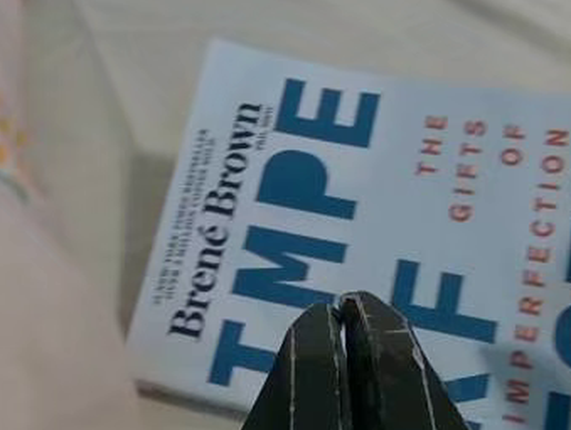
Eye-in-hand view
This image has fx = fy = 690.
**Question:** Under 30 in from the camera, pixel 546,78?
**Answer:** yes

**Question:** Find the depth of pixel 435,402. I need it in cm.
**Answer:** Depth: 7.7 cm.

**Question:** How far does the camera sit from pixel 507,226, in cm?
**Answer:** The depth is 25.0 cm.

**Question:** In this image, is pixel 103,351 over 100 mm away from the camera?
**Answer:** yes

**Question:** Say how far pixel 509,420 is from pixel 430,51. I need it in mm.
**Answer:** Around 247 mm.

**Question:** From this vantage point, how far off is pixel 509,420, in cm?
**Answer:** Somewhere near 22.7 cm.

